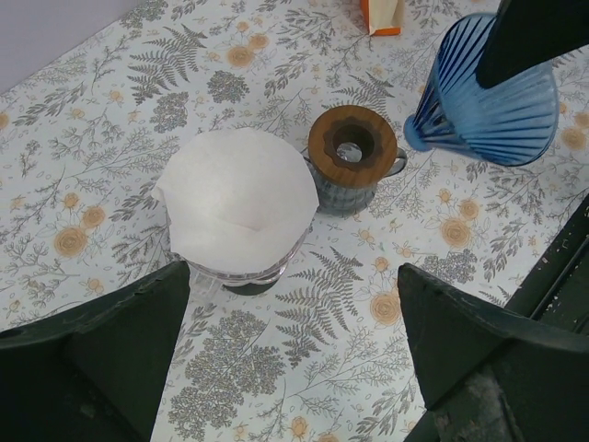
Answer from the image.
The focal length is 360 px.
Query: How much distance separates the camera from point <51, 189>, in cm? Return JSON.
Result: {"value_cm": 47.2}
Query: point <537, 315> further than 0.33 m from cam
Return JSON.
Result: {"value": true}
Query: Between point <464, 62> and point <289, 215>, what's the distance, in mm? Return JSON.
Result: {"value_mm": 147}
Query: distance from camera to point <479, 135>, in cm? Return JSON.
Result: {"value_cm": 21.7}
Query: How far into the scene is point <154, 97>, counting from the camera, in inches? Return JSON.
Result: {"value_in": 20.5}
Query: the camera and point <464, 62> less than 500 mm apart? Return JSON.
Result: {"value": true}
